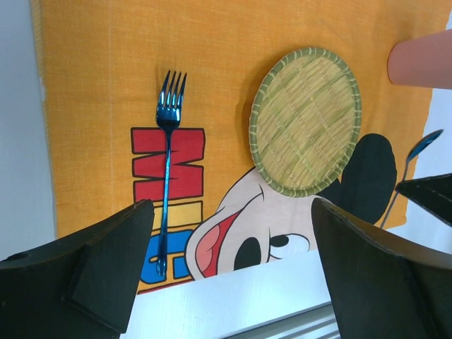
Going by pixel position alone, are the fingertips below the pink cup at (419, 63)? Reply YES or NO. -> YES
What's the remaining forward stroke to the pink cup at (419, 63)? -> 0.266 m
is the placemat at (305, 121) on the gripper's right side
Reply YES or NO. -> YES
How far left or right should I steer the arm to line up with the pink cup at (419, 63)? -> right by 0.251 m
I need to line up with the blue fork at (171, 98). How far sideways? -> left by 0.058 m
